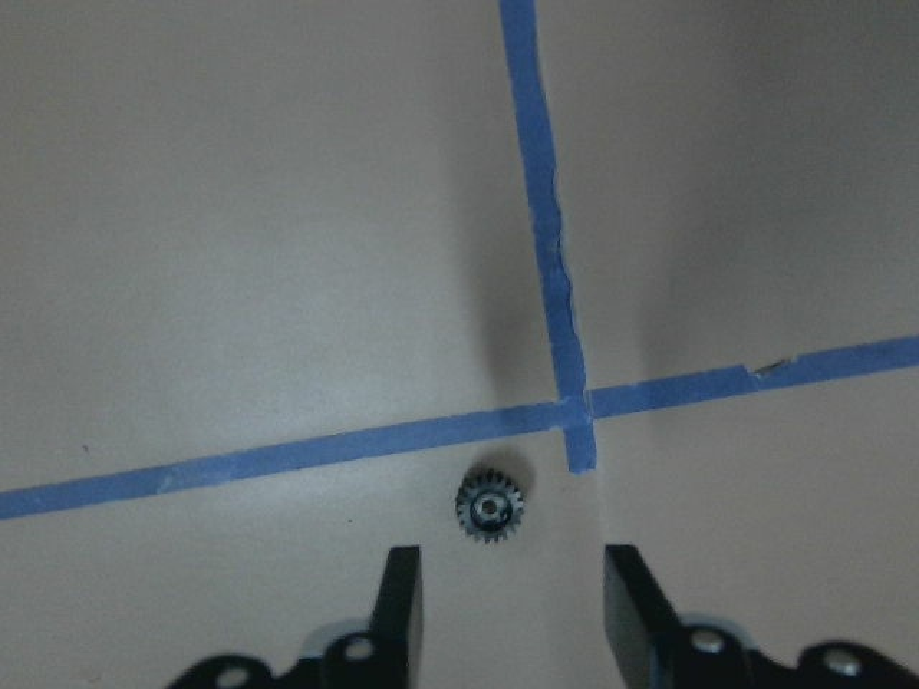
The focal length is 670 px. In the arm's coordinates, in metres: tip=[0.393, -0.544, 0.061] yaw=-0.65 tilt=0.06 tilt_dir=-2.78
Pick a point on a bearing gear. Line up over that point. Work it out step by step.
Bearing gear: at (490, 498)
Going straight down, the gripper lands at: (506, 491)
Offset right in the image: about -0.005 m
Offset up in the image: about -0.002 m
Image right, in the arm's axes = (cos(yaw), sin(yaw)) = (cos(-0.65), sin(-0.65)) = (0.796, -0.605)
Image up, in the arm's axes = (-sin(yaw), cos(yaw)) = (0.605, 0.796)
Move = offset right * image right + offset up * image up = -0.005 * (0.796, -0.605) + (-0.002) * (0.605, 0.796) = (-0.005, 0.001) m
Goal = tip + move = (0.393, -0.544) + (-0.005, 0.001) = (0.388, -0.543) m
Distance to move = sqrt((-0.005)^2 + 0.001^2) = 0.005 m
Lined up before moving (within 0.02 m)? 0.005 < 0.02, so yes
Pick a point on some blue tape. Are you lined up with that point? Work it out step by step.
Blue tape: at (547, 218)
Going straight down, the gripper lands at: (506, 491)
Offset right in the image: about 0.014 m
Offset up in the image: about 0.089 m
Image right, in the arm's axes = (cos(yaw), sin(yaw)) = (cos(-0.65), sin(-0.65)) = (0.796, -0.605)
Image up, in the arm's axes = (-sin(yaw), cos(yaw)) = (0.605, 0.796)
Move = offset right * image right + offset up * image up = 0.014 * (0.796, -0.605) + 0.089 * (0.605, 0.796) = (0.065, 0.062) m
Goal = tip + move = (0.393, -0.544) + (0.065, 0.062) = (0.458, -0.482) m
Distance to move = sqrt(0.065^2 + 0.062^2) = 0.090 m
Lined up (within 0.02 m)? 0.090 >= 0.02, so no
